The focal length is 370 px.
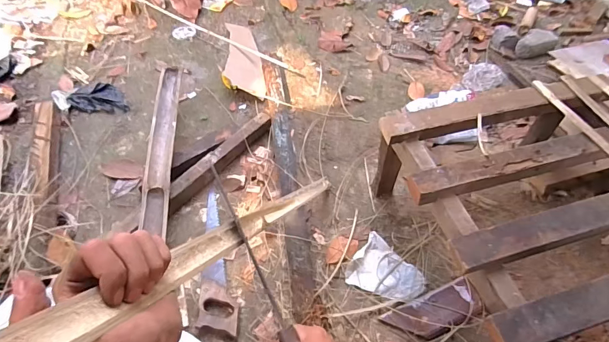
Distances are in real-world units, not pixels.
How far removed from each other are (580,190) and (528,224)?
536mm

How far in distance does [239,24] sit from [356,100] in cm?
70.8

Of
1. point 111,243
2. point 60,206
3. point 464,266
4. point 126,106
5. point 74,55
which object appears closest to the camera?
point 111,243

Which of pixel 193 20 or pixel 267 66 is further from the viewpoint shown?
pixel 193 20

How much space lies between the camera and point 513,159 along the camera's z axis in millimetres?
758

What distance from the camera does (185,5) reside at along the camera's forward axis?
1746 millimetres

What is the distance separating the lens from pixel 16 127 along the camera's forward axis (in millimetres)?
1300

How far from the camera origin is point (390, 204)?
1.075 m

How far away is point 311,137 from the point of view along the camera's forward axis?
48.50 inches

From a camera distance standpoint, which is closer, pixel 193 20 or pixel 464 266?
pixel 464 266

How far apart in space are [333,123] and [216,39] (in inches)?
28.16

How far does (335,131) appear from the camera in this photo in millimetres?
1243

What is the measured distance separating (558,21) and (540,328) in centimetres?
153.1

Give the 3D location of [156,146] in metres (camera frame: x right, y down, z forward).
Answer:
(-0.432, -0.072, 1.098)

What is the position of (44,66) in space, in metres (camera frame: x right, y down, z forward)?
(-1.022, -0.415, 1.495)

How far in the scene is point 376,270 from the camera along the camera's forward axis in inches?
36.87

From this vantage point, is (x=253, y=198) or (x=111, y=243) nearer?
(x=111, y=243)

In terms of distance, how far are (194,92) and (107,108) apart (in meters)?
0.304

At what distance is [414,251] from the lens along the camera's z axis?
3.188 ft

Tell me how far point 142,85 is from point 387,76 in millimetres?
940

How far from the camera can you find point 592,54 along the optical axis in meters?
1.308

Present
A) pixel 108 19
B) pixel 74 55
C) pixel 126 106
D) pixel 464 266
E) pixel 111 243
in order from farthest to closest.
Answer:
pixel 108 19, pixel 74 55, pixel 126 106, pixel 464 266, pixel 111 243

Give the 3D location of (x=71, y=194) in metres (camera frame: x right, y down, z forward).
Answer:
(-0.682, 0.068, 1.115)
